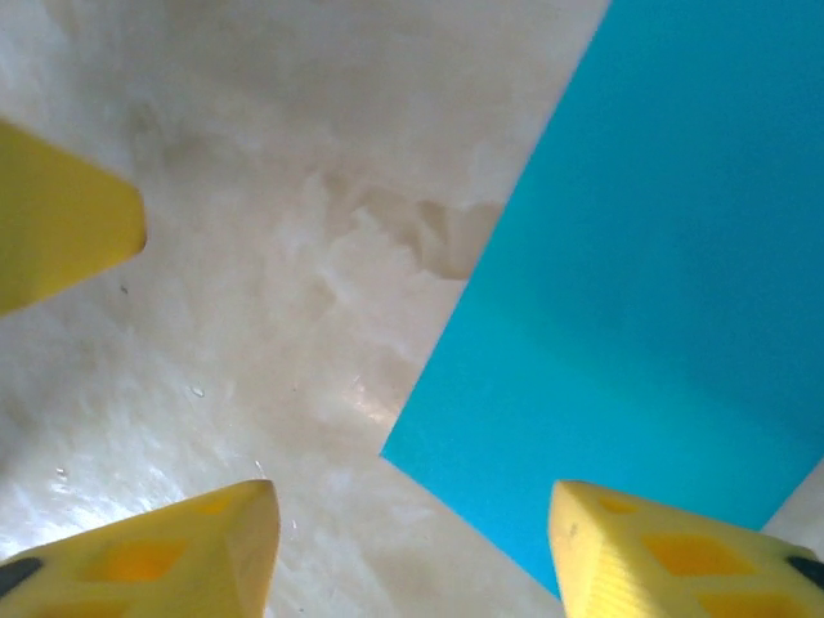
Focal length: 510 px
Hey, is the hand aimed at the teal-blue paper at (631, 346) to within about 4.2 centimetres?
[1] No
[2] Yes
1

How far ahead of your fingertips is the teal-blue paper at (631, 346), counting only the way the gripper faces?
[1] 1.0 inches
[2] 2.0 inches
2

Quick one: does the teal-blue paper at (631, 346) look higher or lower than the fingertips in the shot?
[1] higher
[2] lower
1

